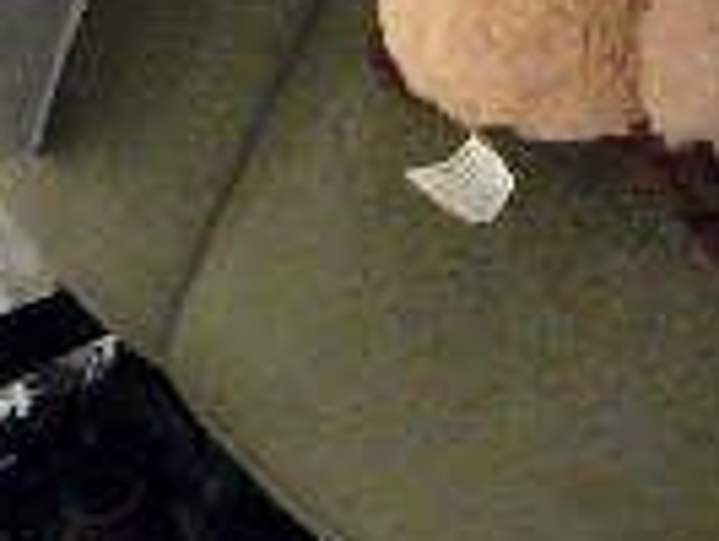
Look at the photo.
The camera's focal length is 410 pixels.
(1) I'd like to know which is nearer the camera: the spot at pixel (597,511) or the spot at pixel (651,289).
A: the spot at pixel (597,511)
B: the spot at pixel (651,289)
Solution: B
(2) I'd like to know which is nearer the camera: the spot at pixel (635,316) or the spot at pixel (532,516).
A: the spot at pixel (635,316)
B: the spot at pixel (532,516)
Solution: A
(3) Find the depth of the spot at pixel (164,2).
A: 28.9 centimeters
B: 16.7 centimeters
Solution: B
